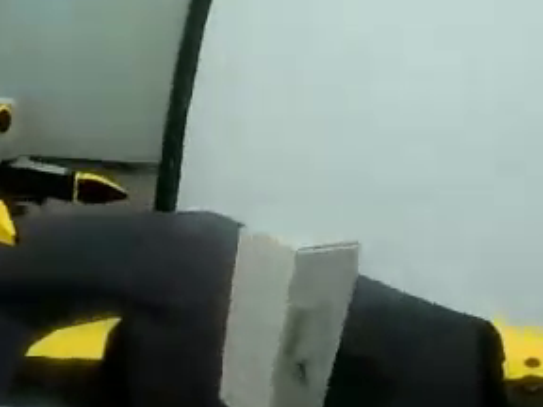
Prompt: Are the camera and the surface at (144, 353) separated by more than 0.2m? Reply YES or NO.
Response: YES

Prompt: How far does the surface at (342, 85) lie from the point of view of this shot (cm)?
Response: 75.9cm

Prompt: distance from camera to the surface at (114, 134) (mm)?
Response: 1048mm

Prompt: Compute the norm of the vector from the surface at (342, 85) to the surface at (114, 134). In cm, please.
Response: 65.7cm

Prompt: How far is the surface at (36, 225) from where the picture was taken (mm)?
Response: 657mm

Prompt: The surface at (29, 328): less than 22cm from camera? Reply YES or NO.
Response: NO

